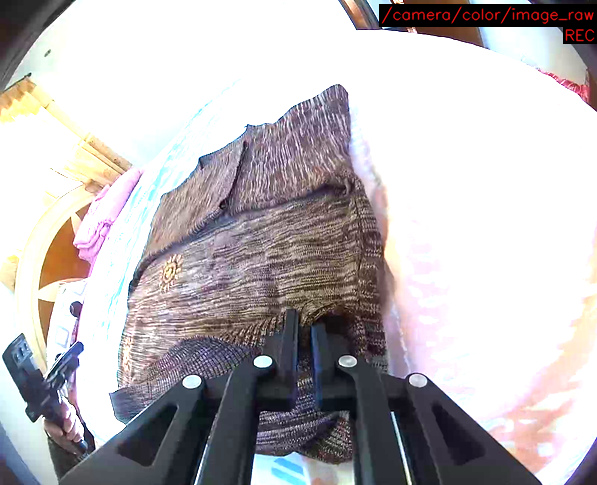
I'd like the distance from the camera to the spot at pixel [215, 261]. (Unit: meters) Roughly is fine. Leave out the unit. 0.22
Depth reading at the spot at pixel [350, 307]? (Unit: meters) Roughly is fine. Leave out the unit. 0.12
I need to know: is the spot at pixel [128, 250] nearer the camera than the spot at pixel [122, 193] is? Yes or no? Yes
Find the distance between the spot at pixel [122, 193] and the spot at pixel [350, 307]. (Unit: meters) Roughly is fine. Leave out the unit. 1.48
